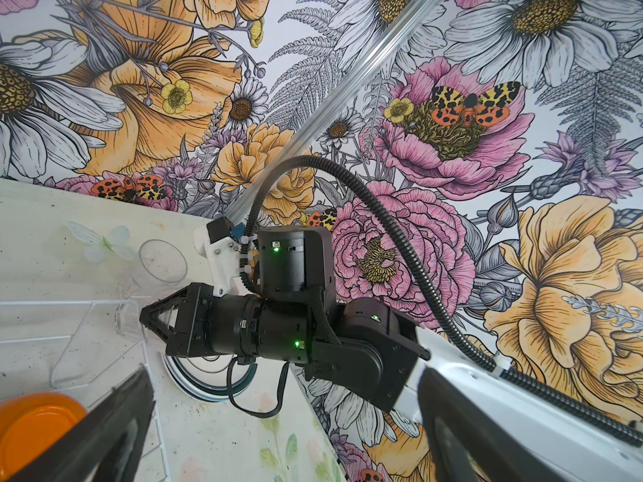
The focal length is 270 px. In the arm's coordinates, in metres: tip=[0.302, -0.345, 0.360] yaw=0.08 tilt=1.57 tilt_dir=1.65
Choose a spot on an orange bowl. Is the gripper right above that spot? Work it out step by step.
Orange bowl: at (6, 438)
Going straight down, the gripper lands: below the picture
Offset right in the picture ≈ -0.059 m
Offset up in the picture ≈ 0.068 m
Picture right, in the arm's axes = (cos(yaw), sin(yaw)) = (cos(0.08), sin(0.08)) = (0.997, 0.080)
Picture up, in the arm's axes = (-sin(yaw), cos(yaw)) = (-0.080, 0.997)
Move = offset right × picture right + offset up × picture up = -0.059 × (0.997, 0.080) + 0.068 × (-0.080, 0.997) = (-0.064, 0.063) m
New position = tip + move = (0.302, -0.345) + (-0.064, 0.063) = (0.238, -0.282) m
Distance to move = √((-0.064)² + 0.063²) = 0.090 m
Lined up (within 0.02 m)? 0.090 ≥ 0.02, so no
